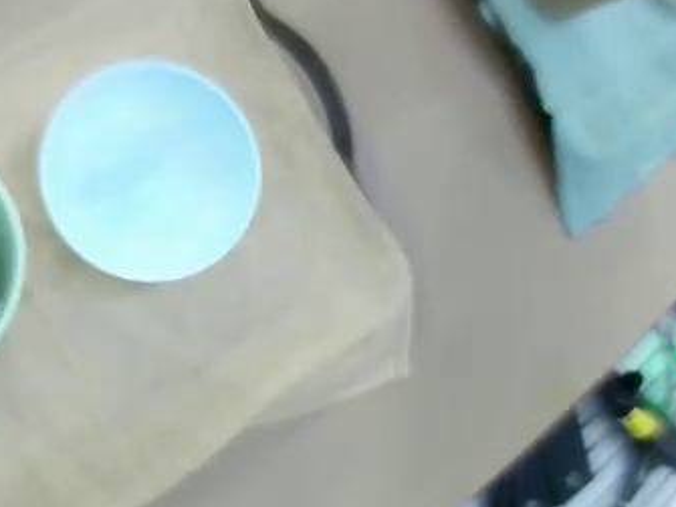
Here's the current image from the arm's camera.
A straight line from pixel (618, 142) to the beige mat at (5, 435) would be 49.6 cm long.
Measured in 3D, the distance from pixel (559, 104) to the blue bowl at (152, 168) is 33.8 cm.
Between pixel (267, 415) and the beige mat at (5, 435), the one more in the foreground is the beige mat at (5, 435).
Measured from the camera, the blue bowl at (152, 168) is 36.1 cm away.
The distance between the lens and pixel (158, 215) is 35.9 cm.
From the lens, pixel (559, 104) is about 55.4 cm away.
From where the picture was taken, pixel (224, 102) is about 37.9 cm away.
